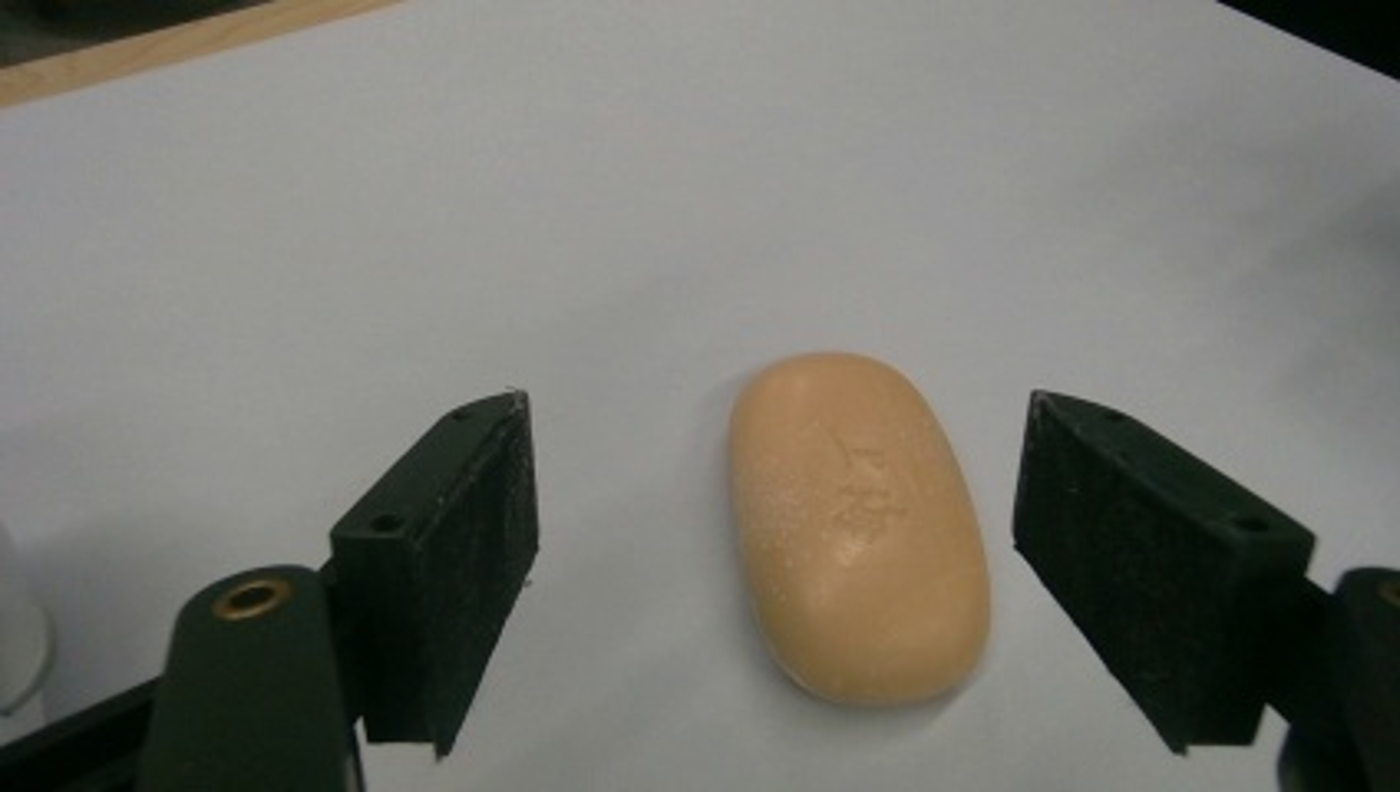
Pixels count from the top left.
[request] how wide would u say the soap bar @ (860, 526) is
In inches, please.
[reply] 2.2in or so.
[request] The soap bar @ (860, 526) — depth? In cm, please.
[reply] The camera is 15.9cm from the soap bar @ (860, 526).
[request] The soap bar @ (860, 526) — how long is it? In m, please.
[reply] 0.087m.
